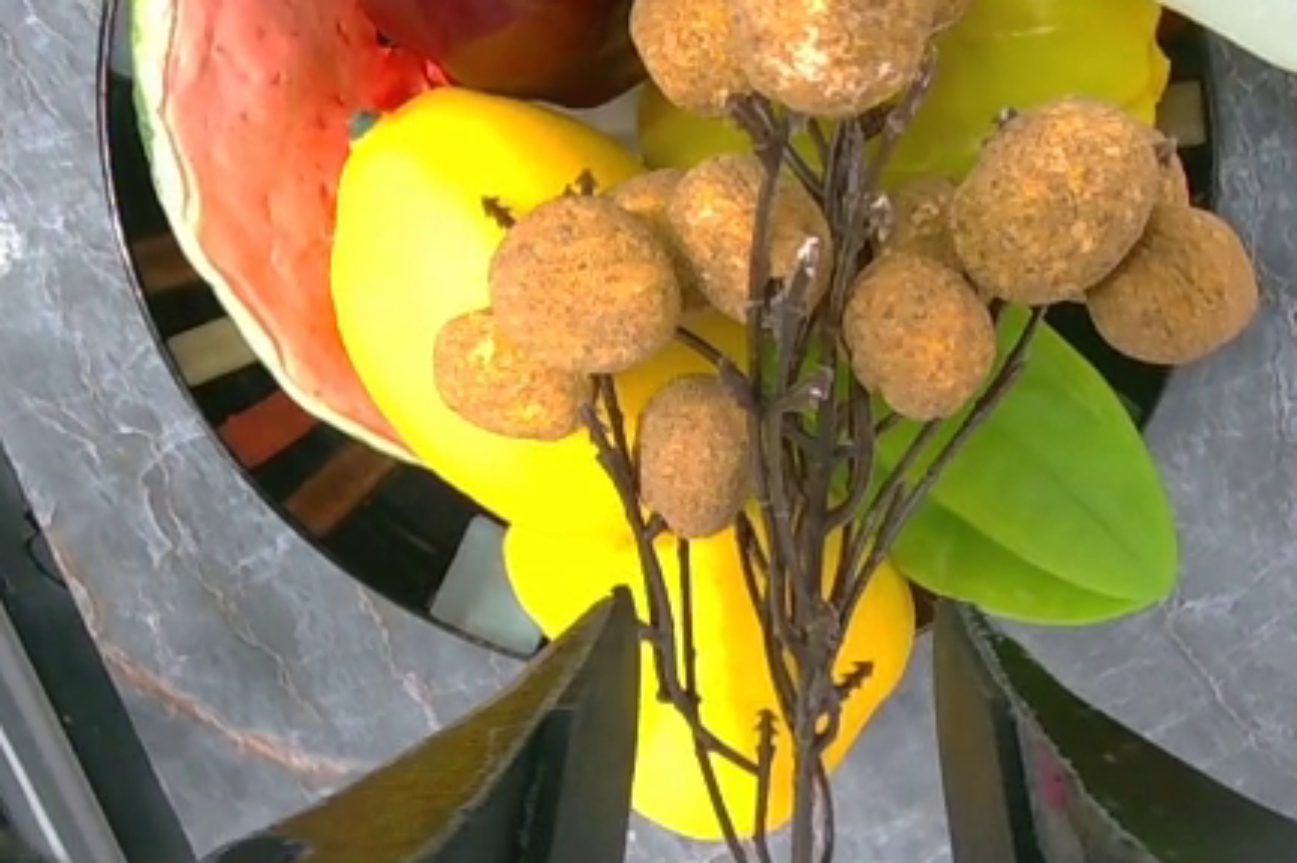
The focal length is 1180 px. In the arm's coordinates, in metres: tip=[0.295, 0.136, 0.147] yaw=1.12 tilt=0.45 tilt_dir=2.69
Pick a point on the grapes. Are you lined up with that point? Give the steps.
Grapes: at (838, 199)
Going straight down, the gripper lands at: (786, 561)
Offset right in the image ≈ 0.006 m
Offset up in the image ≈ 0.051 m
Image right, in the arm's axes = (cos(yaw), sin(yaw)) = (cos(1.12), sin(1.12)) = (0.436, 0.900)
Image up, in the arm's axes = (-sin(yaw), cos(yaw)) = (-0.900, 0.436)
Move = offset right · image right + offset up · image up = 0.006 · (0.436, 0.900) + 0.051 · (-0.900, 0.436) = (-0.043, 0.028) m
Target = tip + move = (0.295, 0.136) + (-0.043, 0.028) = (0.252, 0.164) m
Distance to move = √((-0.043)² + 0.028²) = 0.051 m
Lined up (within 0.02 m)? 0.051 ≥ 0.02, so no
